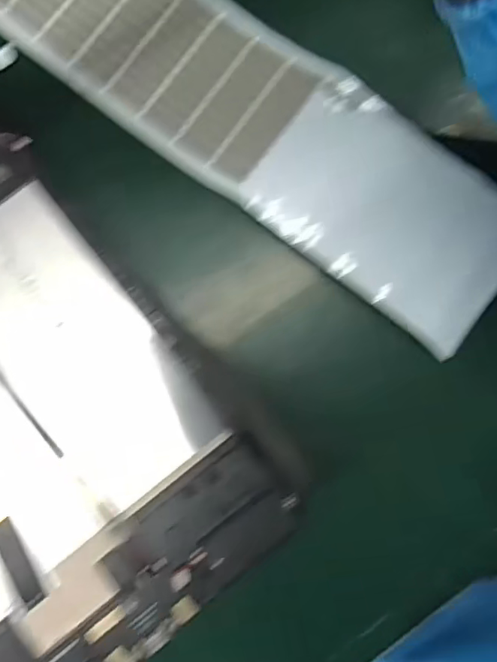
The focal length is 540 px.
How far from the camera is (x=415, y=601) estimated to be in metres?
0.27

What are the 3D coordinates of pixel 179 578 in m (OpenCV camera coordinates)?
(-0.027, 0.095, 0.206)

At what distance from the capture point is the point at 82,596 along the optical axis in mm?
201

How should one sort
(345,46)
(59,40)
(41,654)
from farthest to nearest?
1. (345,46)
2. (59,40)
3. (41,654)

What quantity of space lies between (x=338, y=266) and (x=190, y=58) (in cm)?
13.1

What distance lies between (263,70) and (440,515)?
239mm

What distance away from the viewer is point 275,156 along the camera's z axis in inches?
10.76

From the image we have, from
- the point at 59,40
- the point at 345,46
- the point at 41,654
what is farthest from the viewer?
the point at 345,46

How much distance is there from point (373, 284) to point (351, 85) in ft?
0.33

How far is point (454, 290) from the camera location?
282 millimetres

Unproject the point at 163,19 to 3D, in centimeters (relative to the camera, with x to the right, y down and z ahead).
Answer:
(-4.4, -16.0, 27.7)

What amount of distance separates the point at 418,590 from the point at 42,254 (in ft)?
0.77

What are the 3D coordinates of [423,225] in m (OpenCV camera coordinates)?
(0.084, -0.051, 0.278)

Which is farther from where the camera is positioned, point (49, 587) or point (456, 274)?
point (456, 274)

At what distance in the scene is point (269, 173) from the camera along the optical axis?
0.895 ft

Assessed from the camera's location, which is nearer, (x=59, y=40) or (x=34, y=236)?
(x=34, y=236)

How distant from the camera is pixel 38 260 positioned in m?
0.21

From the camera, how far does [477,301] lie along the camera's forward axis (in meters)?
0.28

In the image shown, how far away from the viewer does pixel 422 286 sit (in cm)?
28.1

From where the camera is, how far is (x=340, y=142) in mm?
277

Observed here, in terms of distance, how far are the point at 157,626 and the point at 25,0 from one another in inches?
11.81

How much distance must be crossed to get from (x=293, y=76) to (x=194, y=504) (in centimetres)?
21.2

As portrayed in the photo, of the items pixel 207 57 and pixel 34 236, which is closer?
pixel 34 236
